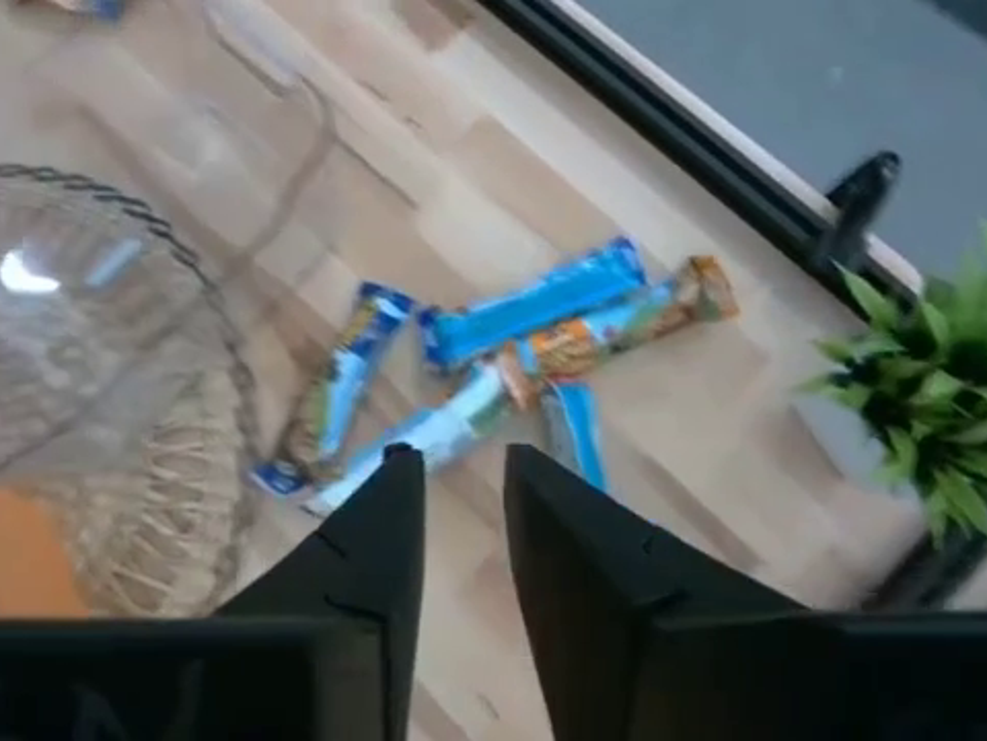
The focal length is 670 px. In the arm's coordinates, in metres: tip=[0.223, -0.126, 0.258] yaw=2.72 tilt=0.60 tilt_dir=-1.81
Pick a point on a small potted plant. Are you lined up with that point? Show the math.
Small potted plant: at (955, 377)
Spot straight below the gripper: (491, 509)
Offset right in the image ~ 0.184 m
Offset up in the image ~ 0.047 m
Image right, in the arm's axes = (cos(yaw), sin(yaw)) = (cos(2.72), sin(2.72)) = (-0.912, 0.409)
Image up, in the arm's axes = (-sin(yaw), cos(yaw)) = (-0.409, -0.912)
Move = offset right * image right + offset up * image up = 0.184 * (-0.912, 0.409) + 0.047 * (-0.409, -0.912) = (-0.187, 0.032) m
Target = tip + move = (0.223, -0.126) + (-0.187, 0.032) = (0.036, -0.094) m
Distance to move = sqrt((-0.187)**2 + 0.032**2) = 0.190 m
Lined up (within 0.02 m)? 0.190 >= 0.02, so no
